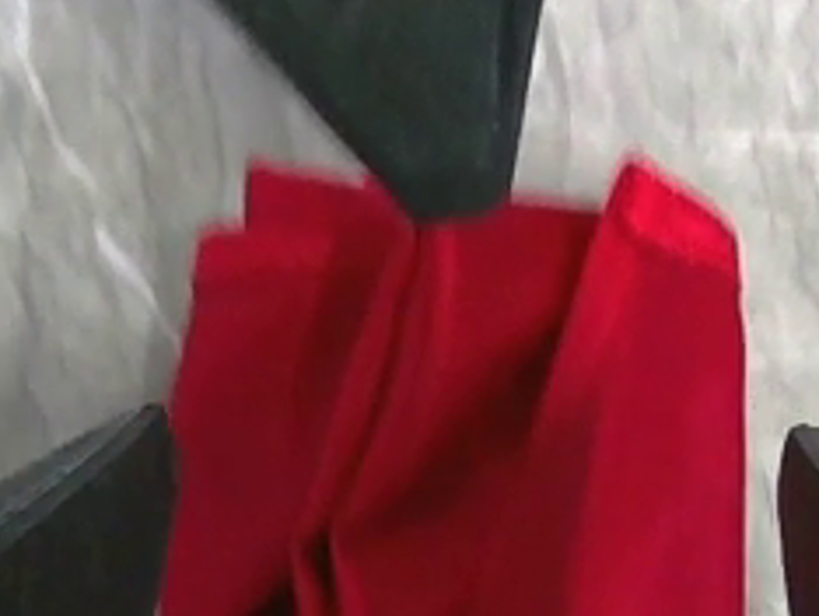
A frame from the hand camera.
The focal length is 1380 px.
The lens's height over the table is 213 millimetres.
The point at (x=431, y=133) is 76 millimetres above the table.
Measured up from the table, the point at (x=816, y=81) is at 0 millimetres.
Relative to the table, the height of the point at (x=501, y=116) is 76 millimetres.
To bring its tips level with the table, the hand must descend 69 millimetres.
